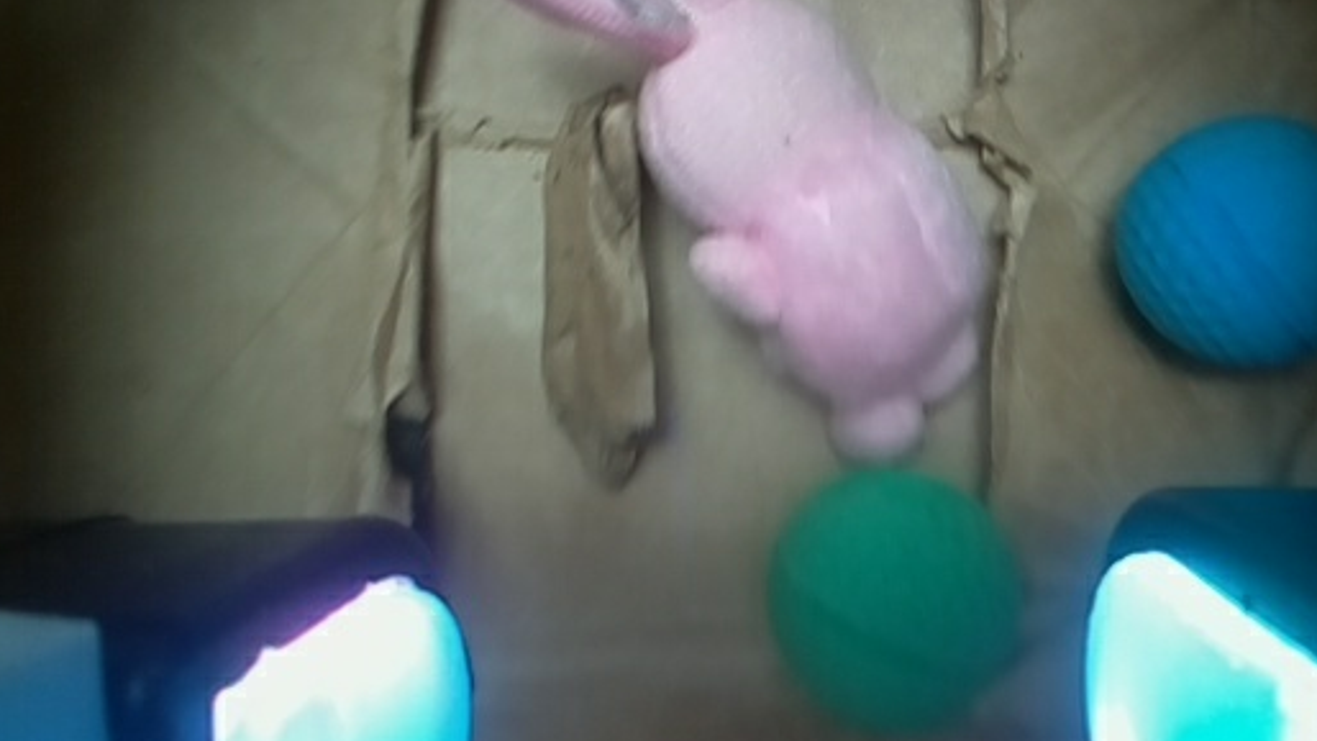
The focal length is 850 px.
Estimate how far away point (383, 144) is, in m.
0.149
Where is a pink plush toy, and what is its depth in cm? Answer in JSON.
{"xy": [805, 216], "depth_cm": 11.9}
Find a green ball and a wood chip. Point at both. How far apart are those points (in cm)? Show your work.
Green ball: at (898, 593), depth ≈ 12.0 cm
Wood chip: at (595, 296), depth ≈ 13.4 cm
Gap in the image plane ≈ 6.2 cm
Depth gap = 13.4 - 12.0 = 1.4 cm
Distance = sqrt(gap in the image plane^2 + depth gap^2) = sqrt(6.2^2 + 1.4^2) = 6.4 cm
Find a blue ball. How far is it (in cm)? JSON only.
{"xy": [1249, 242], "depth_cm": 12.0}
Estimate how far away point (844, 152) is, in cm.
11.9
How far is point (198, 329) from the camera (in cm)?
14.9
